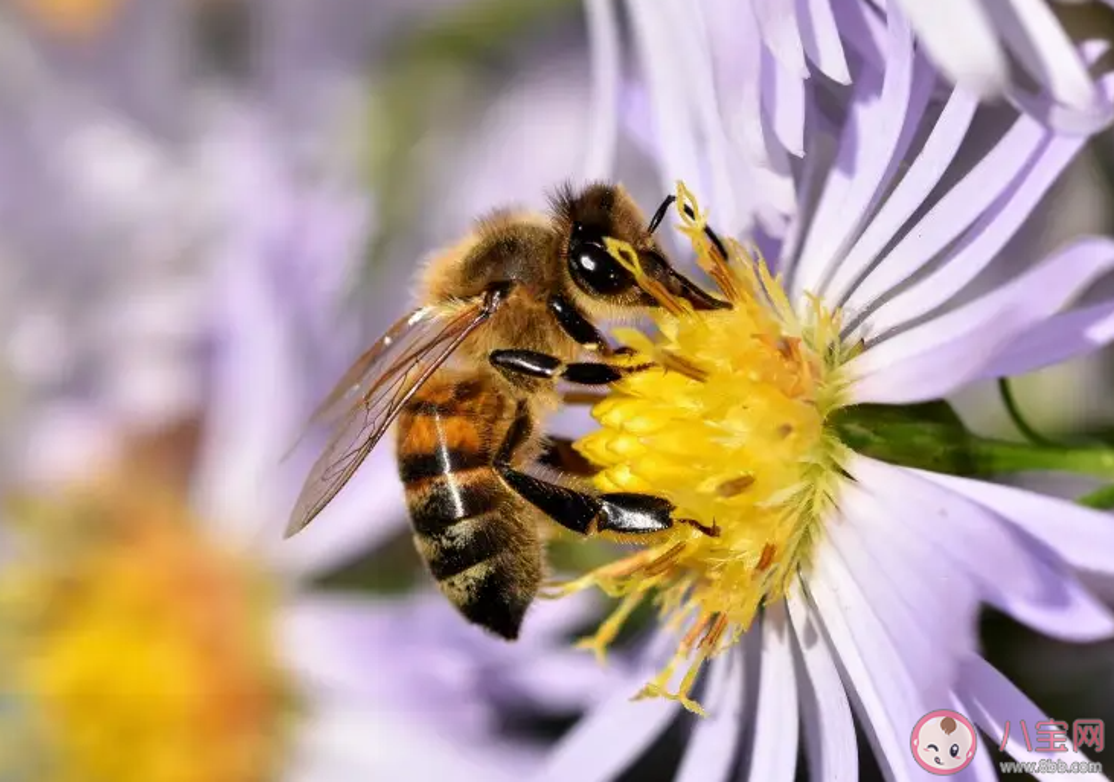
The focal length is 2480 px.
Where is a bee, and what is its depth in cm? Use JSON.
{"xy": [502, 394], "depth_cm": 7.1}
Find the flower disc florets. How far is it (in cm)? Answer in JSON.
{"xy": [720, 450], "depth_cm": 6.9}
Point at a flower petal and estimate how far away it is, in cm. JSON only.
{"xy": [863, 153], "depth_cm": 6.7}
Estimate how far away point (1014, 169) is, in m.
0.064
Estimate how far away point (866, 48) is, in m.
0.066
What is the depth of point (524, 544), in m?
0.070
